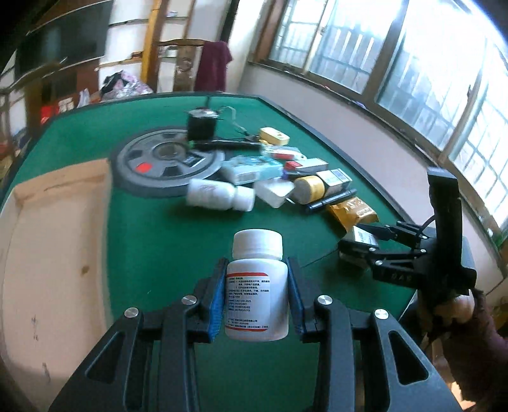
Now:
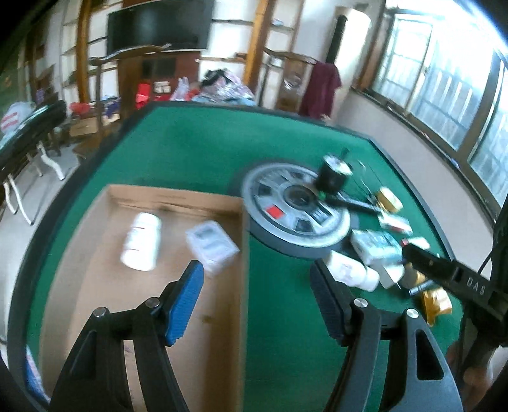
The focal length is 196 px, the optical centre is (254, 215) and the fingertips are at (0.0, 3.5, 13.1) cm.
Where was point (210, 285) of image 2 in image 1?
[88, 240]
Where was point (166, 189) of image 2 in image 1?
[49, 173]
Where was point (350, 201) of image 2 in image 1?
[220, 141]
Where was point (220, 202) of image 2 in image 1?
[91, 169]
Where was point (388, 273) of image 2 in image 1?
[267, 189]
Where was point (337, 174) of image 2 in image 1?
[200, 119]
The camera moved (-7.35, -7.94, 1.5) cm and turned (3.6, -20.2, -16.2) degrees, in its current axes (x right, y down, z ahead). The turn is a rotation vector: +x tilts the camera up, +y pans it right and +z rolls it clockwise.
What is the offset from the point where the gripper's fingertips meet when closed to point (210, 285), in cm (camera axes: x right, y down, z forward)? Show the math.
Same point in image 1: (88, 240)
Lens distortion: too large to triangulate
Depth ~ 18.9 cm
Right of the camera ~ -4.5 cm
Down from the camera ~ 7.2 cm
From the fingertips = (right, down, depth) - fingertips = (-4.5, 7.2, 18.9) - (0.0, 3.5, 13.1) = (-4.5, 3.7, 5.8) cm
Would closing now pinch that exact spot? no
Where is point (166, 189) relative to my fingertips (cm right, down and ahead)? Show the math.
Same point in image 1: (49, 173)
Lens distortion: too large to triangulate
Depth ~ 22.3 cm
Right of the camera ~ -10.8 cm
Down from the camera ~ -3.2 cm
From the fingertips = (right, down, depth) - fingertips = (-10.8, -3.2, 22.3) - (0.0, 3.5, 13.1) = (-10.8, -6.7, 9.2) cm
Would closing now pinch that exact spot? no
